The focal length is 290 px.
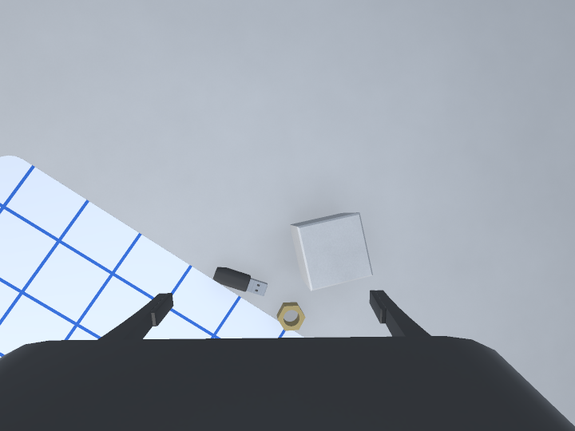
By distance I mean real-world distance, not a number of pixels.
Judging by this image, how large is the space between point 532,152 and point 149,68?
0.280 m

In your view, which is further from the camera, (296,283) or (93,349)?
(296,283)

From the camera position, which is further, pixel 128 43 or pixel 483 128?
pixel 483 128

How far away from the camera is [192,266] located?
19.4 cm

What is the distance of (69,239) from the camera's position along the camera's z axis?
0.185m

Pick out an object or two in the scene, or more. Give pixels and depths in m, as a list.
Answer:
- plug (239, 281): 0.186 m
- block (331, 250): 0.166 m
- nut (294, 323): 0.195 m

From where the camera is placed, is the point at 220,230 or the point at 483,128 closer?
the point at 220,230

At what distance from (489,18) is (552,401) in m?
0.291

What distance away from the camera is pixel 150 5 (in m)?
0.191

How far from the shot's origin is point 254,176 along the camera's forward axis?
0.198 meters

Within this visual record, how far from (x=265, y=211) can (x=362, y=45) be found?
5.32 inches

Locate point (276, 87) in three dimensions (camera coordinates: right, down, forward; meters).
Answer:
(-0.007, -0.087, 0.200)

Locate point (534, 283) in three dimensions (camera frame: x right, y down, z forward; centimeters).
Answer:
(18.6, 5.1, 22.1)

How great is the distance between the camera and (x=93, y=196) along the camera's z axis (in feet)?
0.614

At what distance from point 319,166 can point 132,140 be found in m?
0.124

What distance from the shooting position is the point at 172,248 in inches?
7.58

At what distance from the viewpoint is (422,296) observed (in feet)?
0.693

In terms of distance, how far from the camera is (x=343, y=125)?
0.205 m
